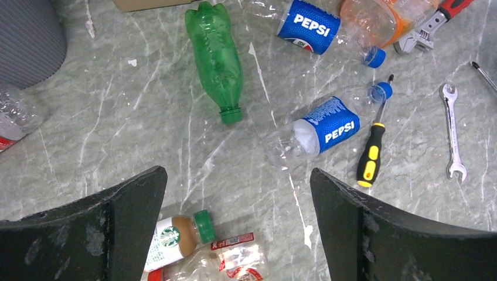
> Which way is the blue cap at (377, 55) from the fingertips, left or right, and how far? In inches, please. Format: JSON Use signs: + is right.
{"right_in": 8.1}
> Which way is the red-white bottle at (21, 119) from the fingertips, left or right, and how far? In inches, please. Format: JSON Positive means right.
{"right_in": -10.1}
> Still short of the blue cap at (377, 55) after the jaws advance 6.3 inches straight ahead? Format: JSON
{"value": true}
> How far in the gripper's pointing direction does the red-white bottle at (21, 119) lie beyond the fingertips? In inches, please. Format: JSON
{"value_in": 4.7}
